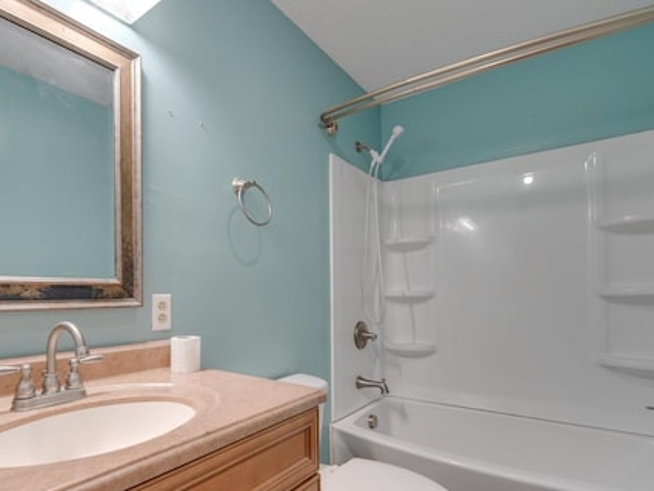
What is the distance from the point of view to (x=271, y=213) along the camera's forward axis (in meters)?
1.56

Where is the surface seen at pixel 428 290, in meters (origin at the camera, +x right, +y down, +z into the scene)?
(0.59, 0.30, 2.33)

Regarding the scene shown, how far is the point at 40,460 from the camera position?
2.01 feet

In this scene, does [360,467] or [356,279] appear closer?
[360,467]

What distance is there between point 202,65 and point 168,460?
50.2 inches

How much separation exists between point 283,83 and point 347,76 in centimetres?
66

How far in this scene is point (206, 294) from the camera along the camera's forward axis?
48.1 inches

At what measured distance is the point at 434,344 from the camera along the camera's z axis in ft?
7.47

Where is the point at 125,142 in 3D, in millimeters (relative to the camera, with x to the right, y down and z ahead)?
(-577, -283, 1033)

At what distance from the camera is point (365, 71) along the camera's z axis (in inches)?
90.2

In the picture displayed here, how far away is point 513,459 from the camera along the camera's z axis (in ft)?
6.32

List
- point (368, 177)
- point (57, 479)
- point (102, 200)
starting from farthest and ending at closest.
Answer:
point (368, 177) → point (102, 200) → point (57, 479)

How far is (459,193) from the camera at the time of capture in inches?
92.0

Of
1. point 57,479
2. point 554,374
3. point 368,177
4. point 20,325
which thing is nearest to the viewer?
point 57,479

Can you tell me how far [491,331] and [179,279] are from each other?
1.75 m

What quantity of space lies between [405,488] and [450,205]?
63.1 inches

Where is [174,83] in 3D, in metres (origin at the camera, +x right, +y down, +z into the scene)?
(-0.50, -0.50, 1.22)

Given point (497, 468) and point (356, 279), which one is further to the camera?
point (356, 279)

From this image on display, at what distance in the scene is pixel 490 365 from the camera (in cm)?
213

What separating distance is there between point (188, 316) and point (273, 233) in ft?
1.80

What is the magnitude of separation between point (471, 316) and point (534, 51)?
129 centimetres

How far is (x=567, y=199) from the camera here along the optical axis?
2.10m

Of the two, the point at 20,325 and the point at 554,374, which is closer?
the point at 20,325
